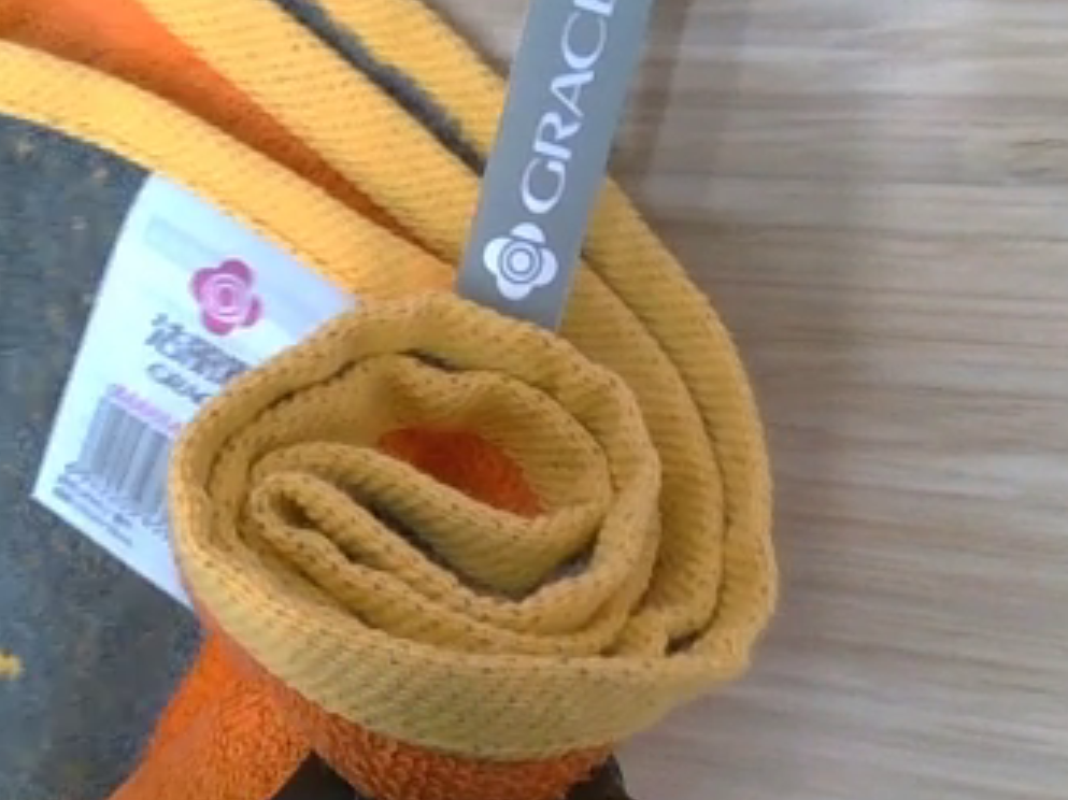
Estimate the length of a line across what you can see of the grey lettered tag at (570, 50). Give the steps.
True size ≈ 1.1 cm
Edge pixels: (523, 37), (632, 67)
Apparent size = √((632 - 523)² + (67 - 37)²) = 113 px
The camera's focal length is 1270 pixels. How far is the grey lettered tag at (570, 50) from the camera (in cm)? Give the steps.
Distance = focal length · true size / apparent size = 1270 · 1.1 / 113 = 12.4 cm
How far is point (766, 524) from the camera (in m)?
0.130
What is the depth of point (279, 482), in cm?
11.6
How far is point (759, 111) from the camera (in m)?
0.138
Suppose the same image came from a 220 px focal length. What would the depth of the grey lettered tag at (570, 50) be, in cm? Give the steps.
Distance = focal length · true size / apparent size = 220 · 1.1 / 113 = 2.1 cm
